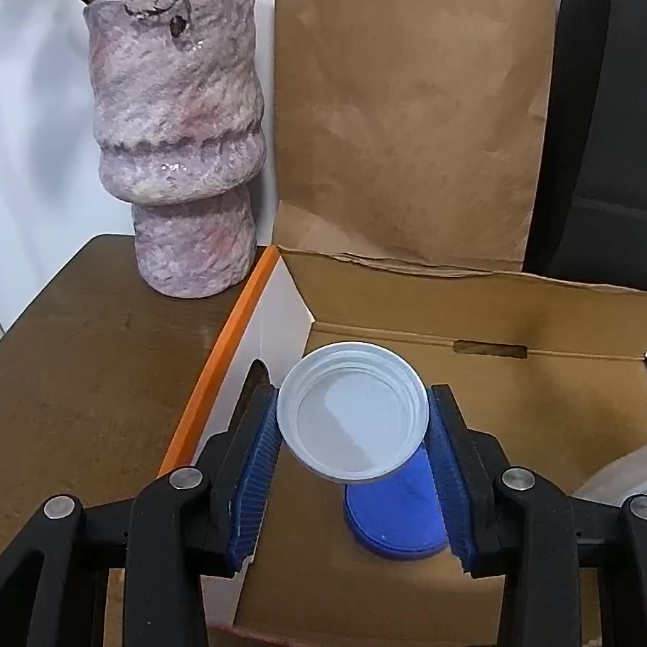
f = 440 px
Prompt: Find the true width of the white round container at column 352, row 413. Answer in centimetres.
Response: 3.8 centimetres

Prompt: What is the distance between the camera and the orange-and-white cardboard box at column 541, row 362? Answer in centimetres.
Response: 30.3 centimetres

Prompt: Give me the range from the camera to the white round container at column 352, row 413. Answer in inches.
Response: 4.3 inches

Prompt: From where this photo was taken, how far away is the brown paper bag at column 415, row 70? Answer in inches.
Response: 10.5 inches

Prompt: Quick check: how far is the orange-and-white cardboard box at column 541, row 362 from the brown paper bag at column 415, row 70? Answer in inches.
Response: 9.0 inches

